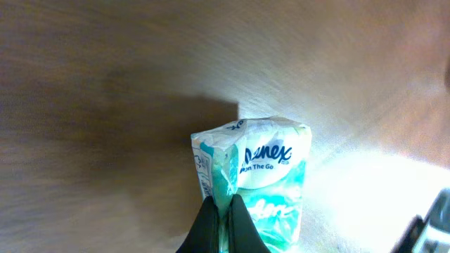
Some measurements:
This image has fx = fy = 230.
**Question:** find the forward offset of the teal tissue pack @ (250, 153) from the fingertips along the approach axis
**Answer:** The teal tissue pack @ (250, 153): 0.4 inches.

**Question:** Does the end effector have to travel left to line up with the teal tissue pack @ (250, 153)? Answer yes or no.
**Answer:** no

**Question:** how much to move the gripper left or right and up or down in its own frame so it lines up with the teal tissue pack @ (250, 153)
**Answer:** Move the gripper 0.4 inches right and 0.8 inches up.

